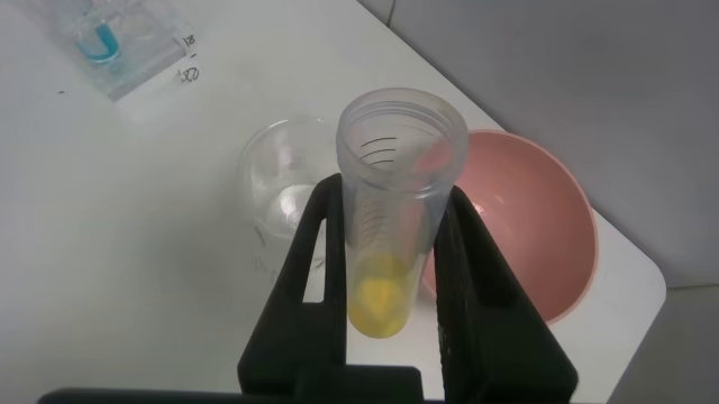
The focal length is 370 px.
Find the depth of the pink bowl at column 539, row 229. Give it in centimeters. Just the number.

31

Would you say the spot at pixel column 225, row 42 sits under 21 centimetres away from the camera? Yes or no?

no

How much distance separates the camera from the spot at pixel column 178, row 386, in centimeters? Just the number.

26

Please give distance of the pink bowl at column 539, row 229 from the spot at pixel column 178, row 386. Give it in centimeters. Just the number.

31

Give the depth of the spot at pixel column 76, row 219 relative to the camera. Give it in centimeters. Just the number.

29

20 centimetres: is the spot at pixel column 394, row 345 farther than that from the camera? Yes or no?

yes

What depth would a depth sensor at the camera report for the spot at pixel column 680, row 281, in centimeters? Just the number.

35

